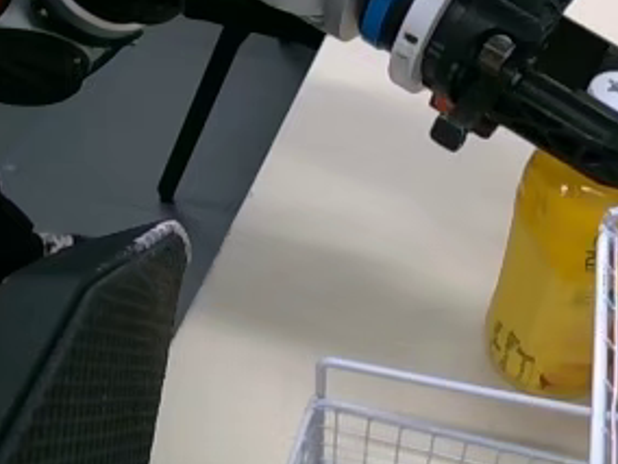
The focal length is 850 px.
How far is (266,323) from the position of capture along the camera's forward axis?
0.42m

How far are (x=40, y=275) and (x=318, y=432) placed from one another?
270 mm

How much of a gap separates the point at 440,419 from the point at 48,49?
249 mm

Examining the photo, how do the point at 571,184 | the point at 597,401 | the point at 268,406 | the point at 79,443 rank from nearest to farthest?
the point at 79,443
the point at 597,401
the point at 571,184
the point at 268,406

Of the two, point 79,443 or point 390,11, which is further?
point 390,11

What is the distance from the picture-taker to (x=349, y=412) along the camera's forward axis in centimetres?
32.1

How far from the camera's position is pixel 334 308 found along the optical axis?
0.42 meters

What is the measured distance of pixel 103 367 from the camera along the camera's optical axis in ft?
0.26

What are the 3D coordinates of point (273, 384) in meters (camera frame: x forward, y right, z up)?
(0.395, -0.015, -0.068)

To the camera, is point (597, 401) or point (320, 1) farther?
point (320, 1)

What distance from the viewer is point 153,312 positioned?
9.2 centimetres

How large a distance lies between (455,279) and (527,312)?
0.299 ft

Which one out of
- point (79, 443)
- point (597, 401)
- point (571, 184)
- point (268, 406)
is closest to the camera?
point (79, 443)

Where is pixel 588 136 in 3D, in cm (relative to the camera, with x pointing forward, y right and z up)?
(28.4, 9.6, 3.3)

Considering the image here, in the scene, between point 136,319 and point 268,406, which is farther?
point 268,406

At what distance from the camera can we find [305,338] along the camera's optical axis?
0.41m

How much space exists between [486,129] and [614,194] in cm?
5.4

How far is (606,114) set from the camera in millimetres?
284

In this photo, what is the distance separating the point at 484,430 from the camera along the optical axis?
37.9 centimetres

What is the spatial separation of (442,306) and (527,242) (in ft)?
0.34

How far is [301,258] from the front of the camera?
44.6 cm

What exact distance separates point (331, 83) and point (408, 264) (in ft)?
0.51

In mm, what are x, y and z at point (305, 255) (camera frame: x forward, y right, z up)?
(447, -1, -12)
